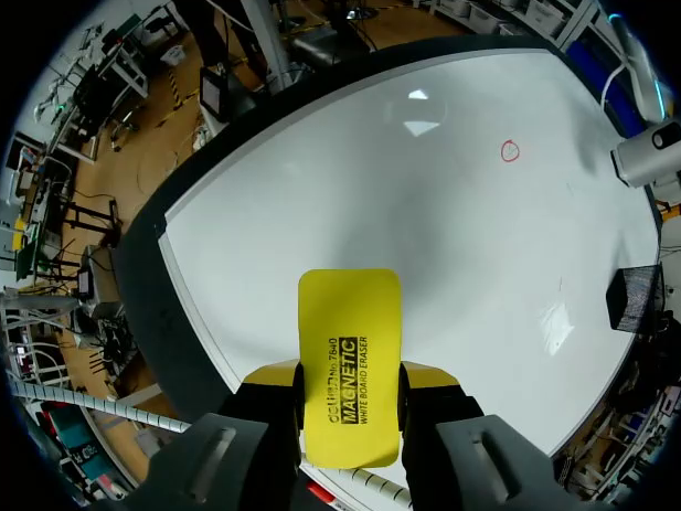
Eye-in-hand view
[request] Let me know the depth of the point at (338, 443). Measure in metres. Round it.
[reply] The camera is 0.08 metres from the point at (338, 443).
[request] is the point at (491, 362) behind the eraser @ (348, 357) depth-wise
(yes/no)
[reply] Yes
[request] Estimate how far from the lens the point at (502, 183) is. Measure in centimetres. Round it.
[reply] 19 centimetres from the camera.
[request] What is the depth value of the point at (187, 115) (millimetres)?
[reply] 1177 millimetres from the camera.
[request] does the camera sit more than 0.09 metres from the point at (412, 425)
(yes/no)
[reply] No
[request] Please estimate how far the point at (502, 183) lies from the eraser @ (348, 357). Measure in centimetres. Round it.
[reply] 22 centimetres
